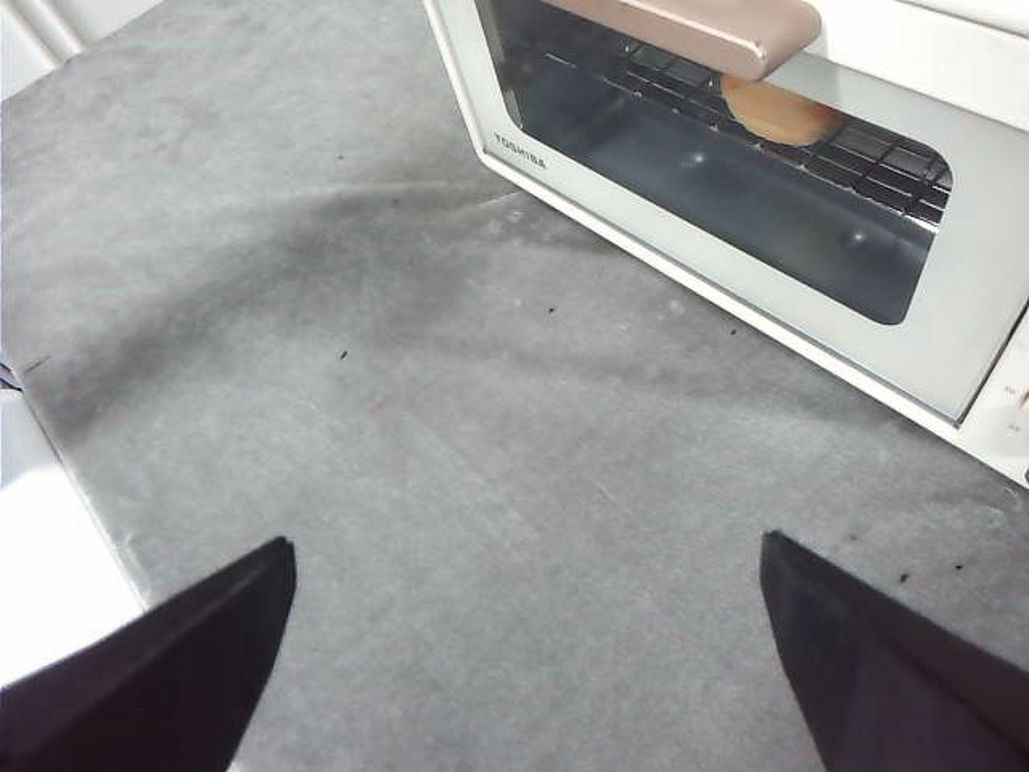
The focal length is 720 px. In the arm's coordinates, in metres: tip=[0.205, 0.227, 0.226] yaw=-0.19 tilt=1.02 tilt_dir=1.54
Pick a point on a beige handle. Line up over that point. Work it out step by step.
Beige handle: at (708, 24)
Going straight down, the gripper lands at: (653, 761)
Error right in the image: about 0.050 m
Error up in the image: about 0.149 m
Image right, in the arm's axes = (cos(yaw), sin(yaw)) = (cos(-0.19), sin(-0.19)) = (0.982, -0.189)
Image up, in the arm's axes = (-sin(yaw), cos(yaw)) = (0.189, 0.982)
Move = error right * image right + error up * image up = 0.050 * (0.982, -0.189) + 0.149 * (0.189, 0.982) = (0.077, 0.137) m
Goal = tip + move = (0.205, 0.227) + (0.077, 0.137) = (0.282, 0.364) m
Distance to move = sqrt(0.077^2 + 0.137^2) = 0.157 m
Lined up to begin with (within 0.02 m)? 0.157 >= 0.02, so no
